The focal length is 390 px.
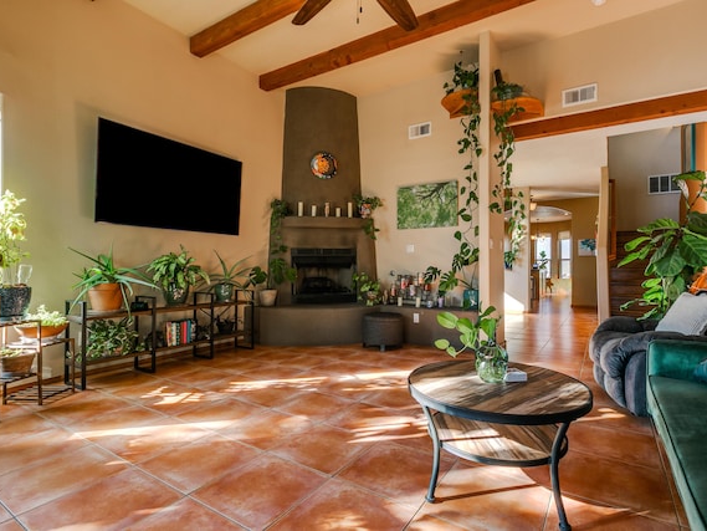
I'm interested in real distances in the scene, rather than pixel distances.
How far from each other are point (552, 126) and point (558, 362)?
2872mm

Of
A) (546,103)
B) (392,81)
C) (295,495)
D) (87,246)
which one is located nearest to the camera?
(295,495)

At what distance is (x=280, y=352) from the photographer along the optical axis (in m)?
4.54

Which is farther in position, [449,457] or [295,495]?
[449,457]

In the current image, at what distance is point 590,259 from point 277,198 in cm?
748

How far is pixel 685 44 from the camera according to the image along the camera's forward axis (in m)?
3.65

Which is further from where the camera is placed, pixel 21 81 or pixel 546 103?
pixel 546 103

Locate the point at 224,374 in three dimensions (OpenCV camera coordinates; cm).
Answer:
(-120, 102, 367)

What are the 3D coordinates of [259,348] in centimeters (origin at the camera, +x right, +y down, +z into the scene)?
(-114, 101, 477)

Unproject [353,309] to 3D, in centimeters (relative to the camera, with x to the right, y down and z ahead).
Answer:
(1, 56, 501)

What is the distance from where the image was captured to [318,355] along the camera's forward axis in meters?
4.40

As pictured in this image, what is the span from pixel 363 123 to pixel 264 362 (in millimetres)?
3697

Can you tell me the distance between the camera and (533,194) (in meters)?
9.13

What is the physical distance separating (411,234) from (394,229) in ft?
0.93

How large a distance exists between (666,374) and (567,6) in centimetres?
361

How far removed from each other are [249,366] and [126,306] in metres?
1.26

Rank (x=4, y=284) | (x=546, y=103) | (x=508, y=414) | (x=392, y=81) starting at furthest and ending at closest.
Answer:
(x=392, y=81), (x=546, y=103), (x=4, y=284), (x=508, y=414)

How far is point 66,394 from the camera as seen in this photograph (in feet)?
10.2

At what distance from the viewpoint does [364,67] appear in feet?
16.3

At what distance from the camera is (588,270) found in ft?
29.1

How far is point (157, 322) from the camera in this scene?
4.17m

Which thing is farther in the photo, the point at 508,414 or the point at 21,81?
the point at 21,81

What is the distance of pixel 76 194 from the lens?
357 centimetres
